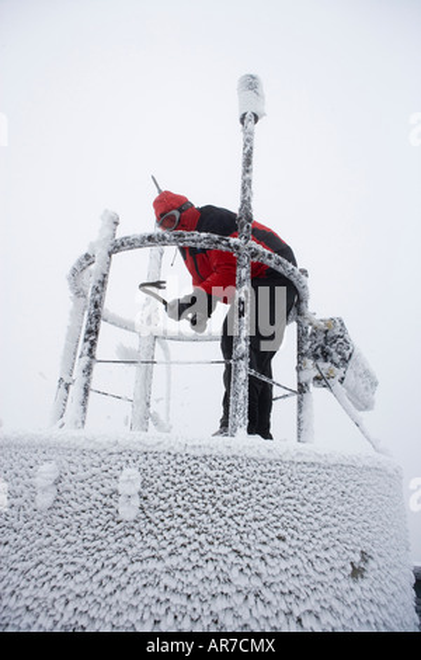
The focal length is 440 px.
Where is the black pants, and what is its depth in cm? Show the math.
Pixel: (258, 350)
Edges: (247, 431), (271, 278)
Apparent span = sqrt((271 - 247)^2 + (431 - 278)^2) = 155 px
True span ≈ 104.9 cm
Distance from the camera = focal length * true span / apparent span = 440 * 104.9 / 155 = 297.8 cm
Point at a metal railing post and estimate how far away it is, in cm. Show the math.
Pixel: (91, 320)
Edges: (75, 427), (108, 211)
Apparent span = sqrt((108 - 75)^2 + (427 - 211)^2) = 219 px
True span ≈ 101.5 cm
Distance from the camera = focal length * true span / apparent span = 440 * 101.5 / 219 = 203.9 cm
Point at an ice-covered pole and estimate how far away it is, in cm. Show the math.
Pixel: (243, 254)
Edges: (235, 434), (251, 75)
Apparent span = sqrt((251 - 235)^2 + (434 - 75)^2) = 359 px
True span ≈ 171.4 cm
Distance from the camera = focal length * true span / apparent span = 440 * 171.4 / 359 = 210.1 cm
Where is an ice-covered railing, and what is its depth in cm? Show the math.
Pixel: (96, 315)
Edges: (68, 329), (306, 295)
Apparent span = sqrt((306 - 68)^2 + (329 - 295)^2) = 240 px
True span ≈ 116.9 cm
Distance from the camera = focal length * true span / apparent span = 440 * 116.9 / 240 = 214.3 cm
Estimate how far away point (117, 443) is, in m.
1.607
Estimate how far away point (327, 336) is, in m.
2.610
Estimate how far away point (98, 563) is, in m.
1.487
